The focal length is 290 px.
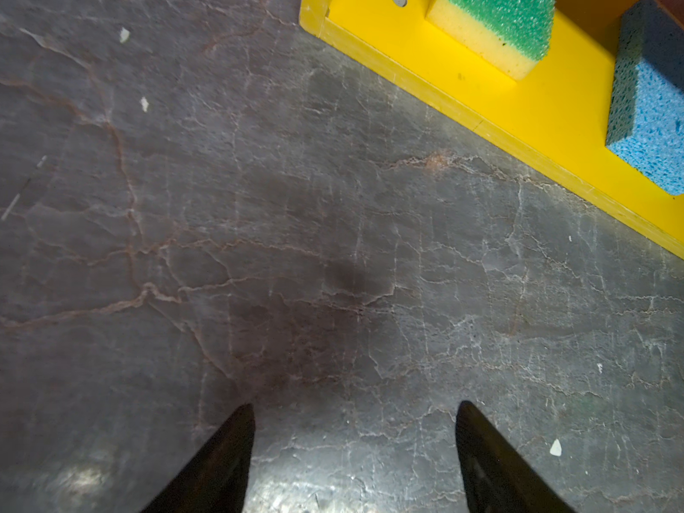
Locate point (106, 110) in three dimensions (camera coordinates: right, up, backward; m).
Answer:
(-0.094, 0.055, -0.120)

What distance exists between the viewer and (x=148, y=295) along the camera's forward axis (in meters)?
0.116

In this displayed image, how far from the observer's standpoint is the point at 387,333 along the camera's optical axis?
14.2 centimetres

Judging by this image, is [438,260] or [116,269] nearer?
[116,269]

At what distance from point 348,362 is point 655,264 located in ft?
0.826

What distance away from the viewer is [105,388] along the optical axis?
0.109m

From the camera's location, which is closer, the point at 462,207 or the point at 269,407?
the point at 269,407

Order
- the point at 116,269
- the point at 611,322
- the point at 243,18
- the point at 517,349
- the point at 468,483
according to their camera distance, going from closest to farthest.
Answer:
the point at 468,483, the point at 116,269, the point at 243,18, the point at 517,349, the point at 611,322

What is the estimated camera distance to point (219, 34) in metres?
0.137

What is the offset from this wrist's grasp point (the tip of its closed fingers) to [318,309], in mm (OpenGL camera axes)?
(-14, 28, -40)

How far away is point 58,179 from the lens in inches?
4.46

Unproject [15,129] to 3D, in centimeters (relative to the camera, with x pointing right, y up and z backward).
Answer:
(-11.9, 4.3, -11.2)

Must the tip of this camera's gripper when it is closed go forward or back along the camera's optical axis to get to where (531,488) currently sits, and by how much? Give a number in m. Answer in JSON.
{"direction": "back", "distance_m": 0.034}

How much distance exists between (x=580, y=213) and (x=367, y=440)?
197 mm

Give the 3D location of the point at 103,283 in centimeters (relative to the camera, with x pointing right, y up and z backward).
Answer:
(-8.9, -0.9, -11.3)

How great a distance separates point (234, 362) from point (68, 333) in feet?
0.188

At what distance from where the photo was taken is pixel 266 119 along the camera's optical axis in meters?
0.138

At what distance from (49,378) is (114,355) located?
0.019 meters

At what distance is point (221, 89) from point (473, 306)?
0.163 metres

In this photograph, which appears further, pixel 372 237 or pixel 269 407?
pixel 372 237

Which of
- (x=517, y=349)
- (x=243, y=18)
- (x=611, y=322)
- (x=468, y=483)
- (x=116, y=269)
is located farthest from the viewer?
(x=611, y=322)

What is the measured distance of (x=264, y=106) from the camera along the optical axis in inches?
5.47

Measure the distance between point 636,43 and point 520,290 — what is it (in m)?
0.193

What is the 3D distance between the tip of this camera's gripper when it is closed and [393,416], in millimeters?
52

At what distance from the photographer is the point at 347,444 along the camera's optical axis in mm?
130

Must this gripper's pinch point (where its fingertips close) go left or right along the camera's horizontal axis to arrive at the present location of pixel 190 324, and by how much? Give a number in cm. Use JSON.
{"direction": "left", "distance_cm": 6.4}

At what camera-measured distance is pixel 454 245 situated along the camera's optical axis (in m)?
0.160
